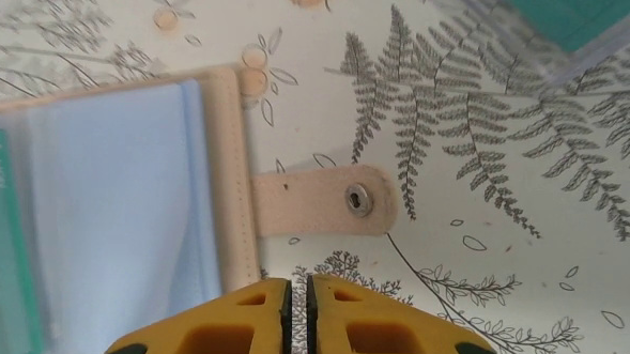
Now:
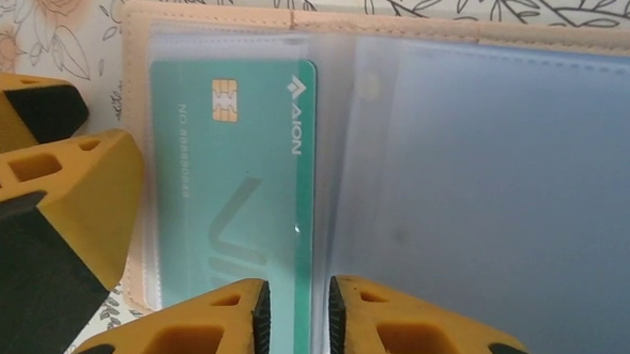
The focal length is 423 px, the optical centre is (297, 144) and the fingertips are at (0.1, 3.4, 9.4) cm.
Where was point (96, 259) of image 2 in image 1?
out of view
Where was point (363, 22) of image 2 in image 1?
[28, 102]
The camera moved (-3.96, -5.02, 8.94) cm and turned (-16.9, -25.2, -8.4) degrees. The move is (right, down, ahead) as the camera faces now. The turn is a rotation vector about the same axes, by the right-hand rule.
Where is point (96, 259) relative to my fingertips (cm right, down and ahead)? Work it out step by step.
Match in image 1: out of view, so can't triangulate
Estimated depth ≈ 10.4 cm
Right of the camera = (x − centre x) × depth ÷ focal length = (96 − 297) × 10.4 ÷ 423 = -4.9 cm
Down from the camera = (y − centre y) × depth ÷ focal length = (259 − 144) × 10.4 ÷ 423 = 2.8 cm
From the fingertips = (right, down, depth) − fingertips = (-4.9, 2.8, 10.4) − (0.1, 3.4, 9.4) = (-5.0, -0.6, 1.0) cm
Would closing now pinch that exact spot? no
